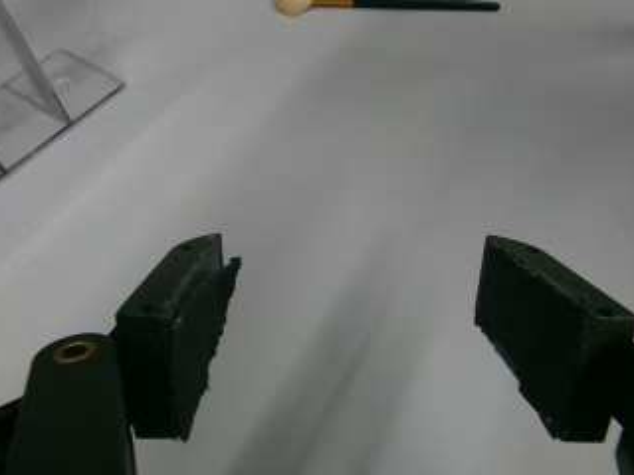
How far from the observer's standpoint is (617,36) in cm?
30.5

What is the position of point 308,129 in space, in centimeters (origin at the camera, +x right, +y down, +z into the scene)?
(-0.5, -6.1, 24.3)

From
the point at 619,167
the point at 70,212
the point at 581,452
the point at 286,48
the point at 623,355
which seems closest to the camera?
the point at 623,355

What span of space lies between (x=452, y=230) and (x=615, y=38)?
0.722 ft

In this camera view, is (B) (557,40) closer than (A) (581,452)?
No

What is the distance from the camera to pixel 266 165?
0.23 m

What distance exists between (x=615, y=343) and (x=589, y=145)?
22.2 cm

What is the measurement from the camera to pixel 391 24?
0.979ft

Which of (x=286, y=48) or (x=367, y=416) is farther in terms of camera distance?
(x=286, y=48)

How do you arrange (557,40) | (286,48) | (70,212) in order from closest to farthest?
(70,212), (286,48), (557,40)

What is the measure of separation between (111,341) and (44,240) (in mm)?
160

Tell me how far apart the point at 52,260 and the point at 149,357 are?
0.16 meters

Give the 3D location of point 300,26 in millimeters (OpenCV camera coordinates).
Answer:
(-12, -143, 291)

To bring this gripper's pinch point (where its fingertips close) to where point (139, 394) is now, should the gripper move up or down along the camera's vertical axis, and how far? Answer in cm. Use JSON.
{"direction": "down", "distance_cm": 1.8}

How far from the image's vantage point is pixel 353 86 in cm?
26.3

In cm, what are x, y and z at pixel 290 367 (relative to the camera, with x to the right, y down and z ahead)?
(-1.1, 5.3, 17.5)

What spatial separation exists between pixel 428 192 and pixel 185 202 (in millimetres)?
124

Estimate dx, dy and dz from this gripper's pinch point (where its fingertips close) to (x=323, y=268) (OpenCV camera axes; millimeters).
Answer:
(-6, 7, 85)

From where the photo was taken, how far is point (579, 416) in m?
0.07

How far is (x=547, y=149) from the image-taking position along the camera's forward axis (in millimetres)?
245

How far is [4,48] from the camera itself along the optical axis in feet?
0.61

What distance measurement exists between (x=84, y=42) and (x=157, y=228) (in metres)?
0.11

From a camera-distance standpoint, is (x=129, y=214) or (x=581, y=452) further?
(x=129, y=214)

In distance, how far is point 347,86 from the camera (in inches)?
10.35

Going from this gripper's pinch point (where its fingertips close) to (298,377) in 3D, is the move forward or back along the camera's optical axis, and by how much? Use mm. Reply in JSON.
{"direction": "forward", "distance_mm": 60}

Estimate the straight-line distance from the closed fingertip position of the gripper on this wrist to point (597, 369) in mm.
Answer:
59

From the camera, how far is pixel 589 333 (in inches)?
2.71
